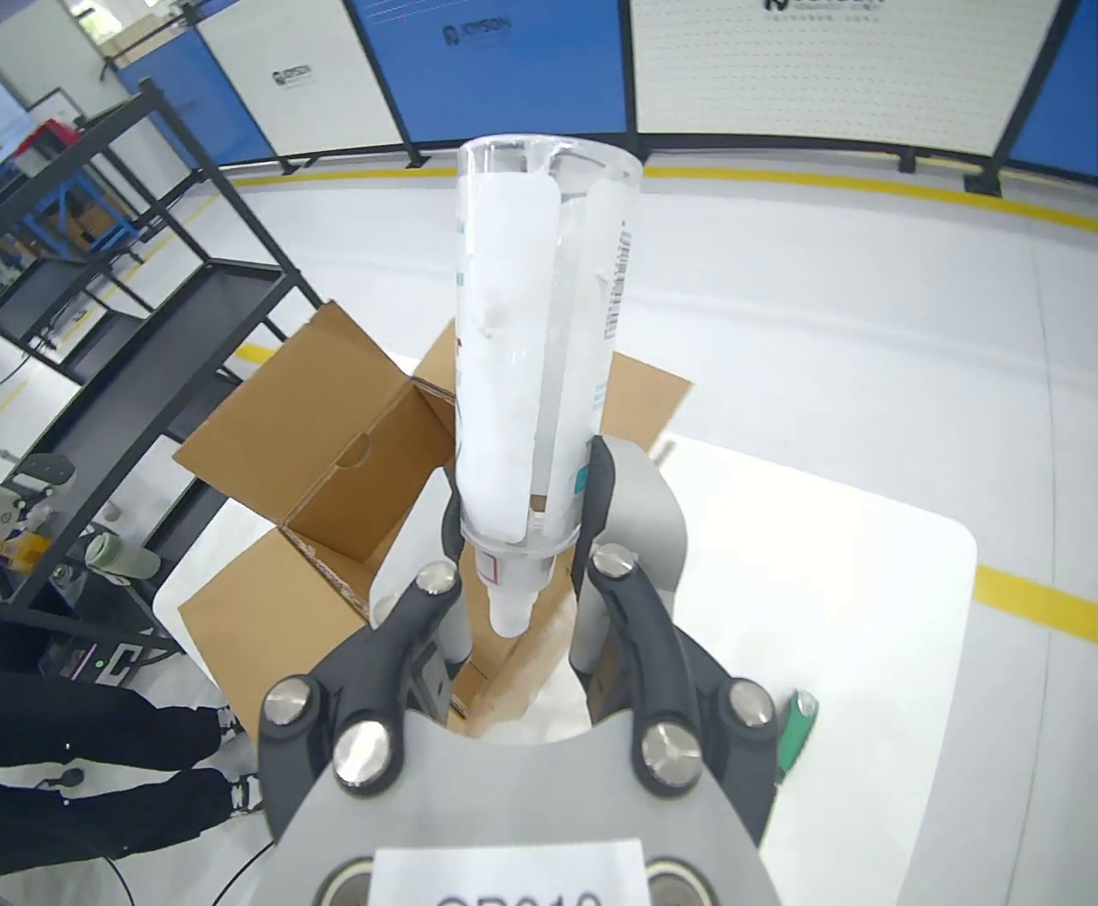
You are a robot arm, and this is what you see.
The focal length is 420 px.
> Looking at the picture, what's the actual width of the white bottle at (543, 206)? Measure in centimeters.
approx. 3.7 centimeters
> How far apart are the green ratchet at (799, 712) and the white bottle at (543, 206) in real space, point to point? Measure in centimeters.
approx. 47.6 centimeters
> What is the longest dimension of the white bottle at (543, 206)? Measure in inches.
approx. 4.4 inches
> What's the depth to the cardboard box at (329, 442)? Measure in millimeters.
approx. 465 millimeters
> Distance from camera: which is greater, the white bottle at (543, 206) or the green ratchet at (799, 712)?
the green ratchet
